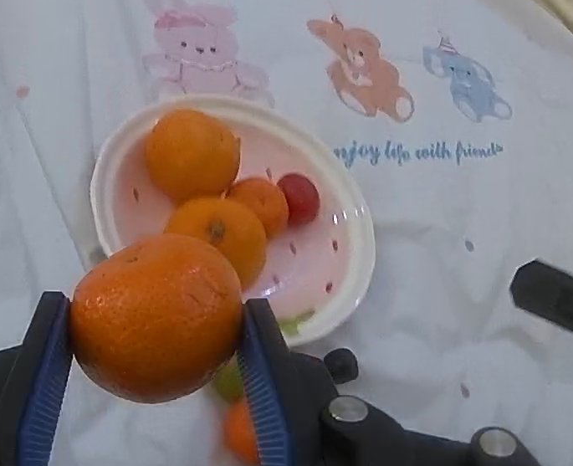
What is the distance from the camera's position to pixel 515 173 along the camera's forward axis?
0.524 meters

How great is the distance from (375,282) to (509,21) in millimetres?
618

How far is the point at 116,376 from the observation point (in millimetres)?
104

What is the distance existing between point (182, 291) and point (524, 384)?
15.03 inches

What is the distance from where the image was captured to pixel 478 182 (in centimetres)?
48.8

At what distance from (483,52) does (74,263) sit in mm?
601

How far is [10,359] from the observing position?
8.7cm

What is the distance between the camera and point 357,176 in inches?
16.62

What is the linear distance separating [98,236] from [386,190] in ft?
0.802

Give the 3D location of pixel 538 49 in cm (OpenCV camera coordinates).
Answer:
(43.3, -27.8, 74.2)

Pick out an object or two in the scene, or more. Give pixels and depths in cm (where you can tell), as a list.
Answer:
- green fruit (227, 381)
- pink plate (351, 230): 37.7 cm
- small mandarin (261, 202)

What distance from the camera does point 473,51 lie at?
2.078ft

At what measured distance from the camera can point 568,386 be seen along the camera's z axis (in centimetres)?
41.4

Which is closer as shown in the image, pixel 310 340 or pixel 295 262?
pixel 310 340

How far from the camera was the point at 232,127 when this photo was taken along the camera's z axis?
1.279 feet

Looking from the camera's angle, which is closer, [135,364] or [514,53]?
[135,364]

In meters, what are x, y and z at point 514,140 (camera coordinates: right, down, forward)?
(0.272, -0.097, 0.555)

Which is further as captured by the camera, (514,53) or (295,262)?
(514,53)
